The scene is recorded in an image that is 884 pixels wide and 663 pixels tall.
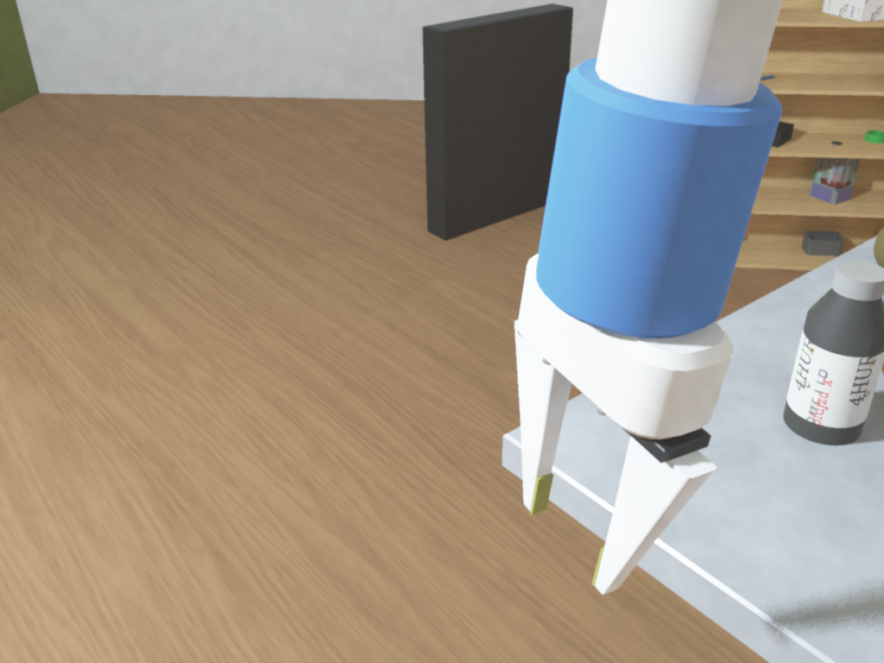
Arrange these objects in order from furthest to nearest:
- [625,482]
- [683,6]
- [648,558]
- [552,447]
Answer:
[648,558], [552,447], [625,482], [683,6]

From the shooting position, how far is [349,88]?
361.2 centimetres

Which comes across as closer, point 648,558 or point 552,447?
point 552,447

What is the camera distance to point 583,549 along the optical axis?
1362mm

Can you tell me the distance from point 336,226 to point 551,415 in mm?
2175

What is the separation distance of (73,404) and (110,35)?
245.0 centimetres

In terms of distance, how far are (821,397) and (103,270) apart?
2.06 meters

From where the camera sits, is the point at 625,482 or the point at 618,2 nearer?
the point at 618,2

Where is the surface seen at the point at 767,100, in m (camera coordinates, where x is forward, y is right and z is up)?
(0.253, 0.097, 0.069)

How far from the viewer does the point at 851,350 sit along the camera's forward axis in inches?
20.86

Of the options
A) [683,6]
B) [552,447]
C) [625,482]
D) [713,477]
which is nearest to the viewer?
[683,6]

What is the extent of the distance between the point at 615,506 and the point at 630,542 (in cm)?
1.4

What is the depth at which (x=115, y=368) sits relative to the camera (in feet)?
6.04

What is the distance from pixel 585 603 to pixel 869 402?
2.621 feet

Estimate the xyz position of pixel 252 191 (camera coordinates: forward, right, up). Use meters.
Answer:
(2.727, -0.608, 0.450)

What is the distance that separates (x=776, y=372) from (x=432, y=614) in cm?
77.2

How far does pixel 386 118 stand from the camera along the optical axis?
11.088 feet

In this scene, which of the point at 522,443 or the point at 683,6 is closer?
the point at 683,6

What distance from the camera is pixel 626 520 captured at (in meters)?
0.32

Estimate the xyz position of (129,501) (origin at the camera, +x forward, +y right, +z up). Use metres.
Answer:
(1.474, -0.541, -0.296)

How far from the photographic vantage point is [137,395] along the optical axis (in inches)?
68.92

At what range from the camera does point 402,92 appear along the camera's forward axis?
359.4cm

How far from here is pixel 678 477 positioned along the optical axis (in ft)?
0.95
